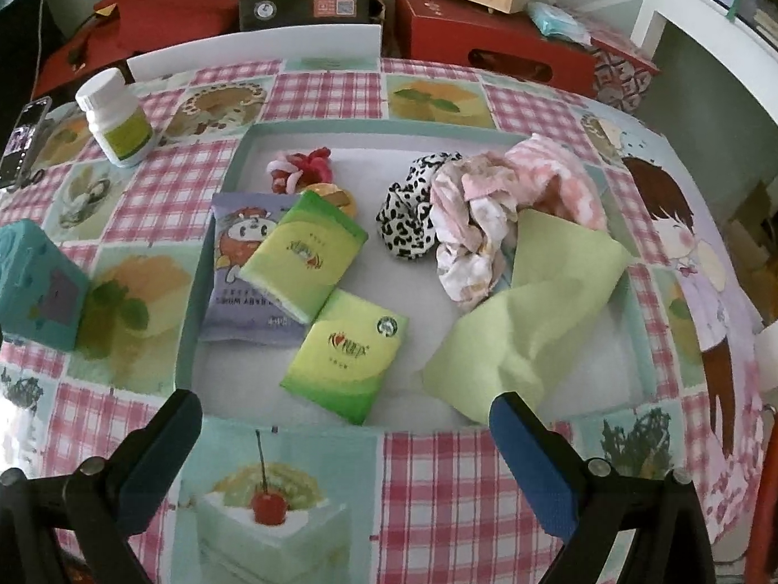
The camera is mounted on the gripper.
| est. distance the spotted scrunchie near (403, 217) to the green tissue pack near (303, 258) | 7.5 cm |
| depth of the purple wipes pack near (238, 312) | 19.3 cm |
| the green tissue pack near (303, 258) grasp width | 4.5 cm |
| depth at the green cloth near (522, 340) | 16.5 cm |
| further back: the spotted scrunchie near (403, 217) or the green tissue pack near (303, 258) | the spotted scrunchie |
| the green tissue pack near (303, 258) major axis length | 6.4 cm |
